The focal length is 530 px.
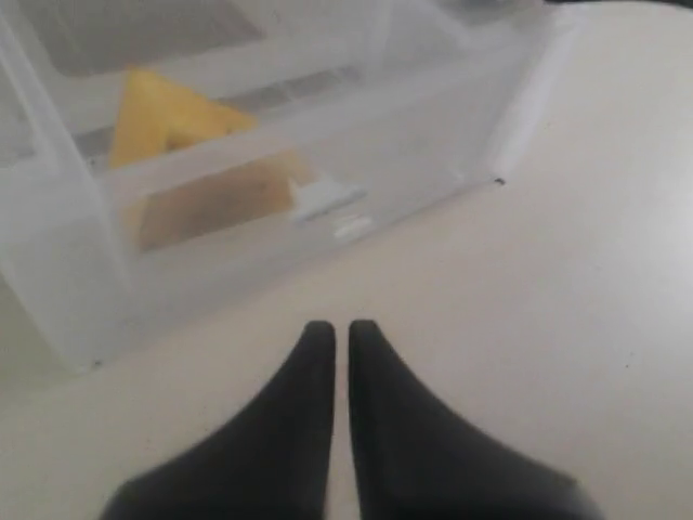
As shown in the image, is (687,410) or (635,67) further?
(635,67)

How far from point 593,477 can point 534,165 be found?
0.873 feet

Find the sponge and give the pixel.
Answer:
(162, 109)

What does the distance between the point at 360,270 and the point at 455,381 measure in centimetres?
9.8

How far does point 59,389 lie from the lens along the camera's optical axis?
29.4cm

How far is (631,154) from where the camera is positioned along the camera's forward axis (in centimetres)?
50.5

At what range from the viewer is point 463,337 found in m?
0.35

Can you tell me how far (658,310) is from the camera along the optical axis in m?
0.39

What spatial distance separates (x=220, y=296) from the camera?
343 millimetres

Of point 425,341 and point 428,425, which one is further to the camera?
point 425,341

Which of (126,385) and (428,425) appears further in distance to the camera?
(126,385)

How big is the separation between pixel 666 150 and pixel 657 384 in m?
0.27

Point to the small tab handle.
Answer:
(324, 197)

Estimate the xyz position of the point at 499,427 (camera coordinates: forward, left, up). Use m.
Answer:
(0.313, -0.090, -0.111)

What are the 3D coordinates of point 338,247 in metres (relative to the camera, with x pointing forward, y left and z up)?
(0.384, 0.005, -0.008)

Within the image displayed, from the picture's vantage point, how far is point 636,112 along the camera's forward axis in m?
0.55

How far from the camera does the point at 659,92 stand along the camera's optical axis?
581 millimetres

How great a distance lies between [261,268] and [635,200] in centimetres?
32.9

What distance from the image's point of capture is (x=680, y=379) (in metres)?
0.35
